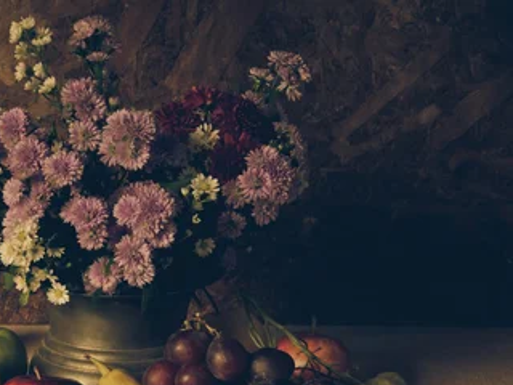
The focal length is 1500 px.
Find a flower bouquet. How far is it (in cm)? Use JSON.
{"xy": [98, 174], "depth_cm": 116.7}
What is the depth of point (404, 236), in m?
1.549
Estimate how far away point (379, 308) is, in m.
1.578
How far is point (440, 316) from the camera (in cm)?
158.3
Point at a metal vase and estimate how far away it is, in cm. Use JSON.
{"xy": [108, 334], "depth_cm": 122.4}
